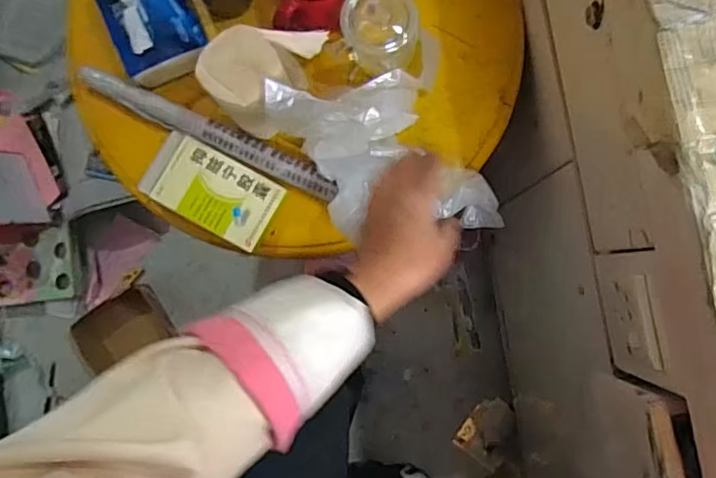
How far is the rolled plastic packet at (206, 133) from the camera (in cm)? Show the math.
Opposite edges: (78, 71), (336, 191)
Physical span: about 34.8 cm
Span in the image = sqrt((336 - 78)^2 + (191 - 71)^2) = 285 px
Focal length: about 570 px
Depth = focal length * physical span / span in the image = 570 * 34.8 / 285 = 69.6 cm
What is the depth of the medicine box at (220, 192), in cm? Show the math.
Opposite edges: (153, 158), (269, 222)
Physical span: about 16.1 cm
Span in the image = sqrt((269 - 153)^2 + (222 - 158)^2) = 132 px
Depth = focal length * physical span / span in the image = 570 * 16.1 / 132 = 69.5 cm
